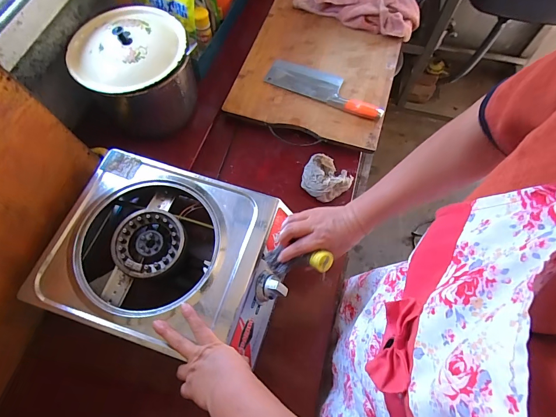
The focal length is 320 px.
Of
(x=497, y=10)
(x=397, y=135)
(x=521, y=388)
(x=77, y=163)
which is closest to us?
(x=521, y=388)

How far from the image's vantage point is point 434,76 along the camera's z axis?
1.410 meters

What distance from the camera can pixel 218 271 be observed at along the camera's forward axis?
20.71 inches

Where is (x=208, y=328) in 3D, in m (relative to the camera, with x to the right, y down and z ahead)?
(-0.101, 0.177, 0.477)

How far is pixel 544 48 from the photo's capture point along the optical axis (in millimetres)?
1411

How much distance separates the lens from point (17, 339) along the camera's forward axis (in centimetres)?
52.0

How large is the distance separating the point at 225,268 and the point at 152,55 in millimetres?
420

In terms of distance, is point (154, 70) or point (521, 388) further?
point (154, 70)

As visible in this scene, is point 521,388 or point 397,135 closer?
point 521,388

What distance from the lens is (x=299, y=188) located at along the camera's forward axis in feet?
2.338

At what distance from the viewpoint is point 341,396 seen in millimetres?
518

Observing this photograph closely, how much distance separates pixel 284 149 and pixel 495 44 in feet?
4.016

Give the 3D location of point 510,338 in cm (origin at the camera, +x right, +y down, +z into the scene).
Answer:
(10.5, 5.9, 14.6)

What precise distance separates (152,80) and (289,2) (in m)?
0.490

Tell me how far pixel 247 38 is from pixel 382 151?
780 mm

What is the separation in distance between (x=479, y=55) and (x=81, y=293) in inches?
64.73

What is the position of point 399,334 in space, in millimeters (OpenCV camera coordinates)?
(90, 93, 240)

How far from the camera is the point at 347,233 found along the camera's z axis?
49.6cm

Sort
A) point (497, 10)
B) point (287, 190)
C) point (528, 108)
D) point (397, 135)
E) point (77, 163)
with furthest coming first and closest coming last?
point (397, 135) > point (497, 10) > point (287, 190) > point (77, 163) > point (528, 108)

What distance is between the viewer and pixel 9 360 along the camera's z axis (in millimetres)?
513

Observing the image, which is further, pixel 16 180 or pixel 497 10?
pixel 497 10

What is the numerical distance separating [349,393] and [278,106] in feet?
1.927

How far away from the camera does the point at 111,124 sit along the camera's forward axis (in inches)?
27.95
